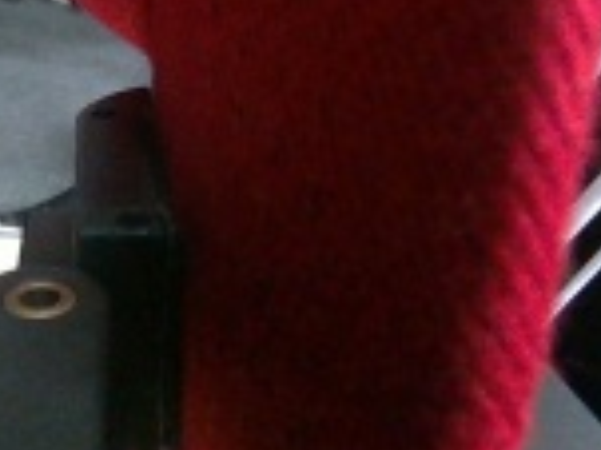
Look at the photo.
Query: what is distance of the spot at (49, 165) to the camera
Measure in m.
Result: 1.800 meters
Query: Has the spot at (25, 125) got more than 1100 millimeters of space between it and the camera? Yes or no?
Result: yes
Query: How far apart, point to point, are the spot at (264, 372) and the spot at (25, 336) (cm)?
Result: 2.0 centimeters
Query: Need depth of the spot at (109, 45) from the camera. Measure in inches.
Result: 97.3 inches
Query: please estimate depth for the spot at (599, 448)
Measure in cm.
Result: 7.0 centimeters
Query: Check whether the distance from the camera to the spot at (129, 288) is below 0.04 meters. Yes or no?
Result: no
